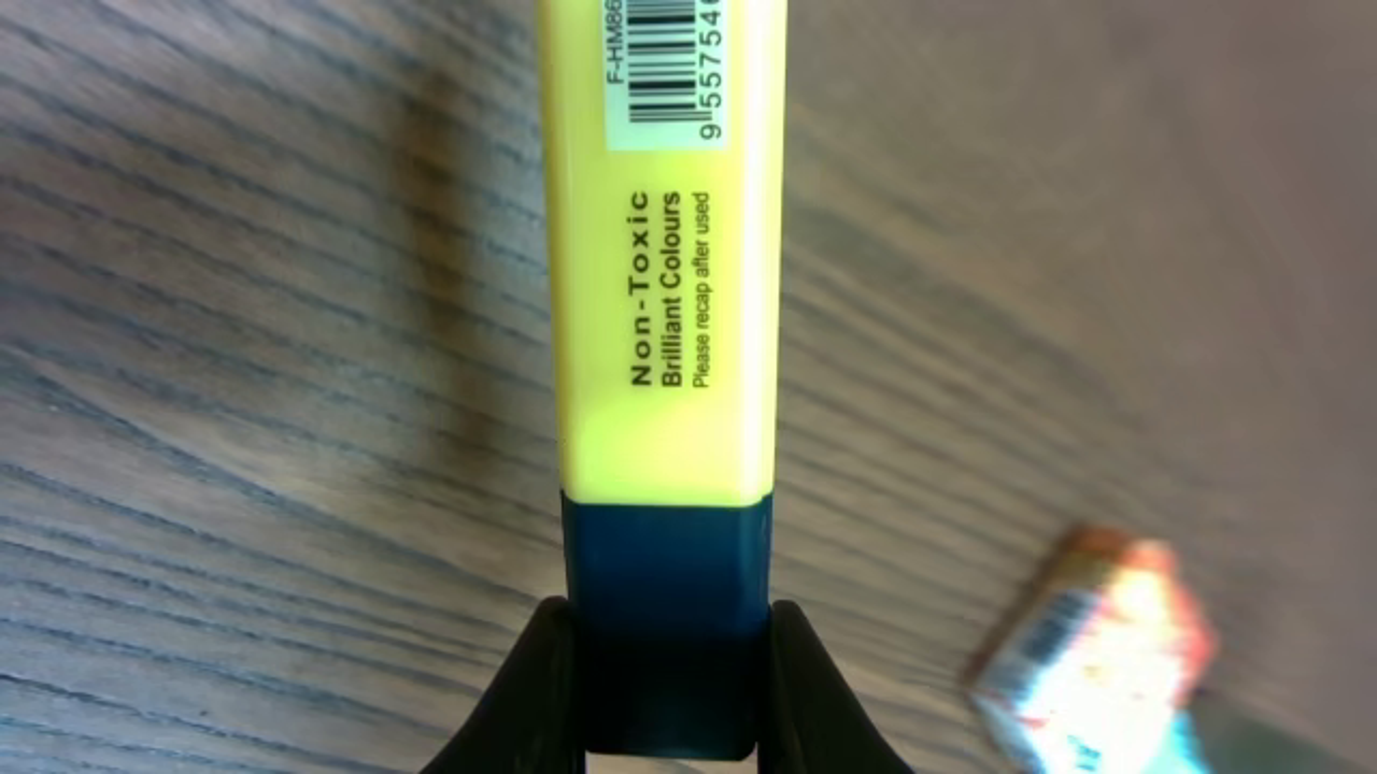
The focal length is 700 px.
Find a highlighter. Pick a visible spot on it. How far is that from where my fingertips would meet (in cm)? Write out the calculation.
Where the fingertips would meet: pixel (681, 639), depth ≈ 9.5 cm
Highlighter: pixel (661, 67), depth ≈ 6.5 cm
Ahead = object depth - fingertip depth = 6.5 - 9.5 = -3.0 cm
Right of the fingertips ≈ -0.2 cm
Down from the fingertips ≈ -6.5 cm
Total distance = √(ahead² + right² + down²) = √((-3.0)² + (-0.2)² + (-6.5)²) = 7.2 cm
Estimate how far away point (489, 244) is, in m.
0.13
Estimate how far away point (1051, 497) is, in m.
0.23
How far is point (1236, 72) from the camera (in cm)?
25.1
